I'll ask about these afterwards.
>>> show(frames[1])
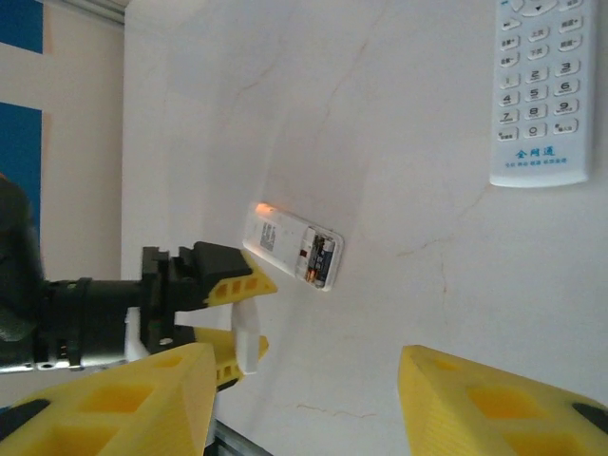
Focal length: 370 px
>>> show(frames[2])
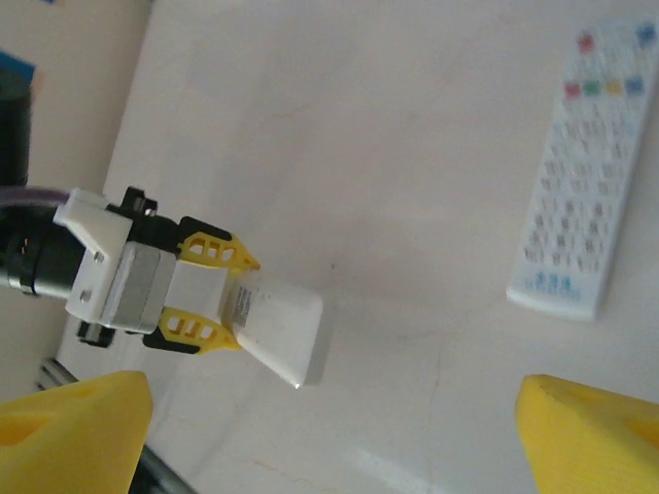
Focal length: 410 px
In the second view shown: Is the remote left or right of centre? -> right
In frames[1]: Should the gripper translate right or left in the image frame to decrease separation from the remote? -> right
